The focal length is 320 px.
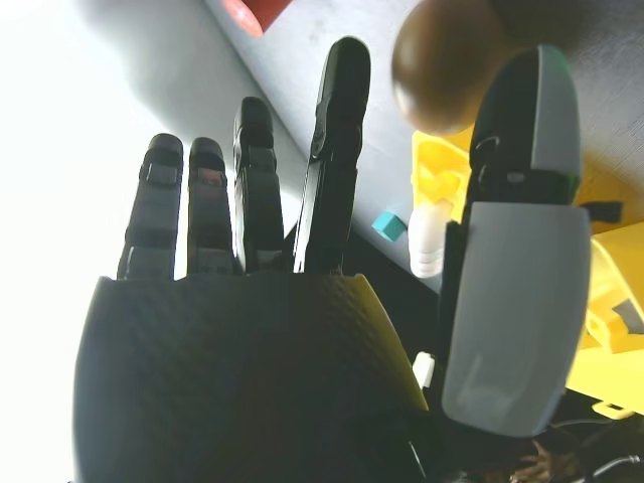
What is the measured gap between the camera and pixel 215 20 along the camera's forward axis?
0.962 feet

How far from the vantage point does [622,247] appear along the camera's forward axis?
0.131m

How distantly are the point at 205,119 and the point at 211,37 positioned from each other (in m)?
0.077

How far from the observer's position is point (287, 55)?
0.865 feet

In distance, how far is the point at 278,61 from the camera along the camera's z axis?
11.11 inches

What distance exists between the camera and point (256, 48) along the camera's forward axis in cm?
29.3

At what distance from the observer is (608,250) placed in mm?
129

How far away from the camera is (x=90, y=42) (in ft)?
0.813

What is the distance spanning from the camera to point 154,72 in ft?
0.911

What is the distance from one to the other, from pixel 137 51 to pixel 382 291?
2.018ft

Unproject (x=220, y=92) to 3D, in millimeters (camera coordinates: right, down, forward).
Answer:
(-109, -166, 330)

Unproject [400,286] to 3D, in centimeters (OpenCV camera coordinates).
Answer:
(17.4, 8.1, 73.1)

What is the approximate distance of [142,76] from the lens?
10.81 inches

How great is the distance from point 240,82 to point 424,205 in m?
0.247

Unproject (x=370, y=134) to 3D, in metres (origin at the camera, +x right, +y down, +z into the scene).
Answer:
(0.040, -0.103, 0.281)
